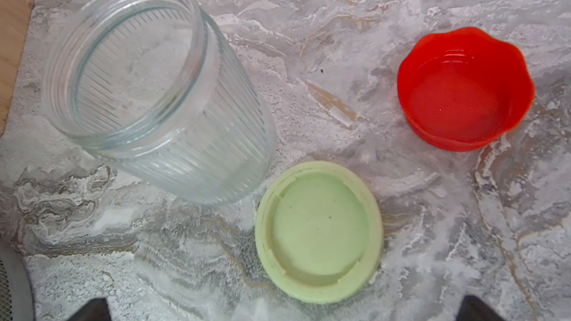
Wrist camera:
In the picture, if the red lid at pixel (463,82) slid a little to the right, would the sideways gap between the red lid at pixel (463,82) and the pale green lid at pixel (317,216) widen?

yes

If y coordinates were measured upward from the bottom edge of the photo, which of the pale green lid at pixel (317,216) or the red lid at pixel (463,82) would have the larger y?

the red lid

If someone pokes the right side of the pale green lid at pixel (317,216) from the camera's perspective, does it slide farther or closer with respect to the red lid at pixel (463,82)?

farther

